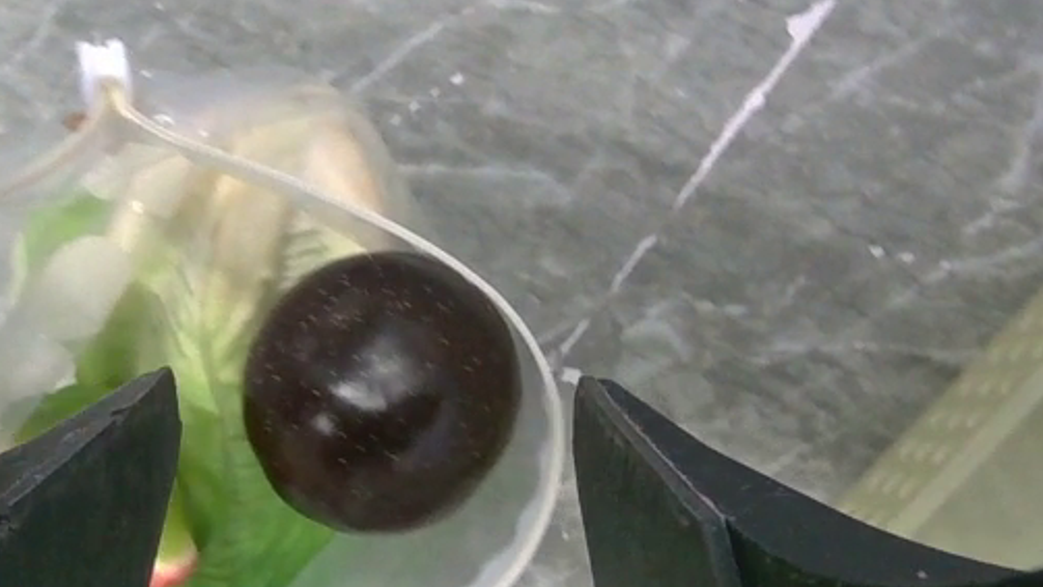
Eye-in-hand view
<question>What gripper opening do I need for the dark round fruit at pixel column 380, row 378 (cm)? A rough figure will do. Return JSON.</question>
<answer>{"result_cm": 6}</answer>
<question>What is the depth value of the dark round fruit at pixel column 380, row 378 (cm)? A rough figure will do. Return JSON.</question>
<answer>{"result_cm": 18}</answer>
